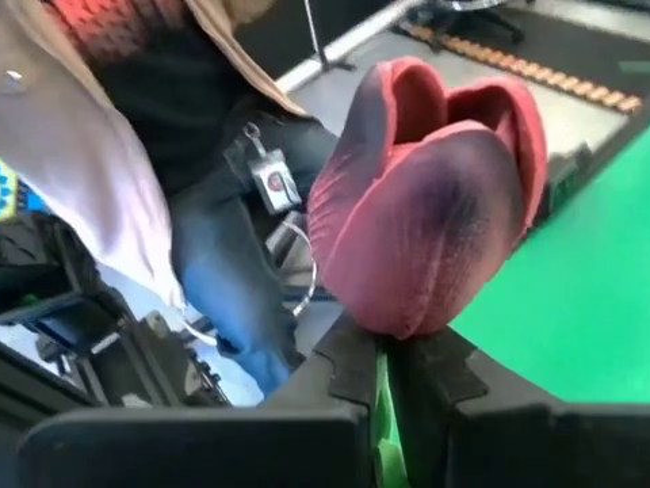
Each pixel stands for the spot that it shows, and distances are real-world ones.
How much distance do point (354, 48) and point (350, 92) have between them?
0.402m

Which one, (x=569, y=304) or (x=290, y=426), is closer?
(x=290, y=426)

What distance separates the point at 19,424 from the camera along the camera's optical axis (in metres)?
0.165

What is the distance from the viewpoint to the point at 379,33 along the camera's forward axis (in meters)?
2.482

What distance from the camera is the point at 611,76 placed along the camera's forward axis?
1859 millimetres

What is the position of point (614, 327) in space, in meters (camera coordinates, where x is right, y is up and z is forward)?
(0.260, -0.075, 0.387)

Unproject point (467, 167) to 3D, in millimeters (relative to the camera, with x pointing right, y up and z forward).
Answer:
(24, 13, 72)

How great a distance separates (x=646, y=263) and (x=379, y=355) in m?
0.454

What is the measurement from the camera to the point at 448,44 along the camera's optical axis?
7.437 feet

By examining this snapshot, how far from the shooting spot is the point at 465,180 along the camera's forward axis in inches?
2.86

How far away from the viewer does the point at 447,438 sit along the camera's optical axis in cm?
6.1

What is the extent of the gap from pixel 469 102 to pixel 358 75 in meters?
2.354

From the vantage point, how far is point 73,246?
1.346ft

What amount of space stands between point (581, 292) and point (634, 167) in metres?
0.190

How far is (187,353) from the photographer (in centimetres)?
47.1

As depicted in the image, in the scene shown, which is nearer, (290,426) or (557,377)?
(290,426)

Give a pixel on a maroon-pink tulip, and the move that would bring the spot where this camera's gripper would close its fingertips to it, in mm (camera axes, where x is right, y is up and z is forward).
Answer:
(428, 190), offset (6, 27, -35)

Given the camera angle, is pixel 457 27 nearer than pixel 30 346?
No
